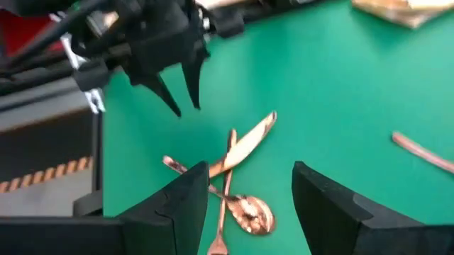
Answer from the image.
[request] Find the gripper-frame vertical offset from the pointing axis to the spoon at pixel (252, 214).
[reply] 11.8 cm down
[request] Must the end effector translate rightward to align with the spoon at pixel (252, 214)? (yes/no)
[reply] yes
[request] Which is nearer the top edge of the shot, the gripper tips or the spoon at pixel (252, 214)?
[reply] the gripper tips
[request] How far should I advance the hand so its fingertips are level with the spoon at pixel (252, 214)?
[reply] 10.1 cm
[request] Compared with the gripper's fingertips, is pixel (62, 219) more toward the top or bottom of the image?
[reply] bottom
